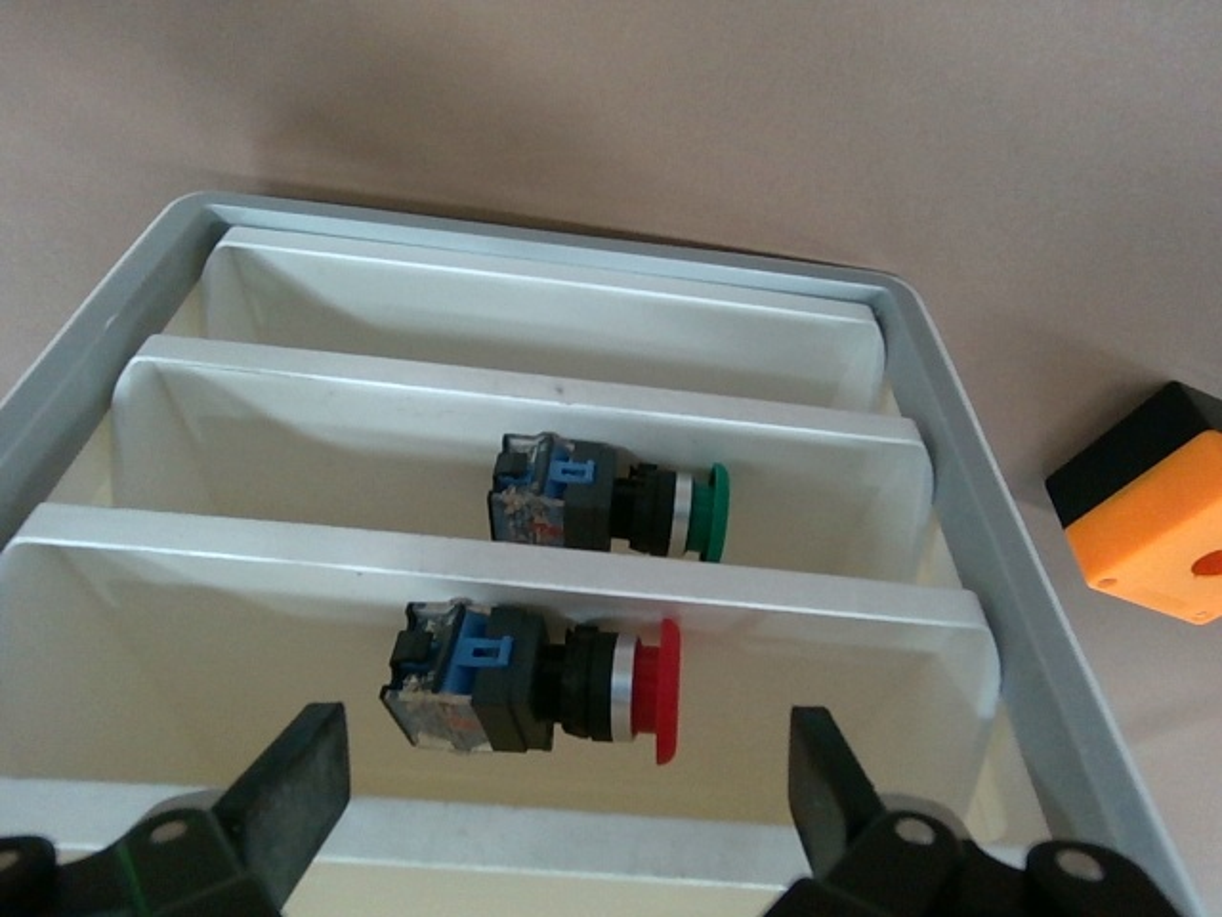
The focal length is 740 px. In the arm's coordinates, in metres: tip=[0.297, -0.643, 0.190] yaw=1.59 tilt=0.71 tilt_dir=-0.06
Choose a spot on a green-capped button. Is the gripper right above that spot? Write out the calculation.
Green-capped button: at (611, 503)
Spot straight below the gripper: (587, 589)
Gap right in the picture ≈ 0.004 m
Gap up in the picture ≈ -0.018 m (as if seen from straight overhead; perspective puts the point's pixel above the landing spot)
Picture right, in the arm's axes = (cos(yaw), sin(yaw)) = (cos(1.59), sin(1.59)) = (-0.019, 1.000)
Picture up, in the arm's axes = (-sin(yaw), cos(yaw)) = (-1.000, -0.019)
Move = gap right × picture right + gap up × picture up = 0.004 × (-0.019, 1.000) + (-0.018) × (-1.000, -0.019) = (0.018, 0.004) m
Goal = tip + move = (0.297, -0.643) + (0.018, 0.004) = (0.315, -0.639) m
Distance to move = √(0.018² + 0.004²) = 0.018 m
Lined up (within 0.02 m)? 0.018 < 0.02, so yes
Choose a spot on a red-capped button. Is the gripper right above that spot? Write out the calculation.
Red-capped button: at (537, 681)
Spot straight below the gripper: (587, 589)
Gap right in the picture ≈ -0.012 m
Gap up in the picture ≈ -0.020 m
Picture right, in the arm's axes = (cos(yaw), sin(yaw)) = (cos(1.59), sin(1.59)) = (-0.019, 1.000)
Picture up, in the arm's axes = (-sin(yaw), cos(yaw)) = (-1.000, -0.019)
Move = gap right × picture right + gap up × picture up = -0.012 × (-0.019, 1.000) + (-0.020) × (-1.000, -0.019) = (0.020, -0.012) m
Goal = tip + move = (0.297, -0.643) + (0.020, -0.012) = (0.317, -0.655) m
Distance to move = √(0.020² + (-0.012)²) = 0.023 m
Lined up (within 0.02 m)? 0.023 ≥ 0.02, so no
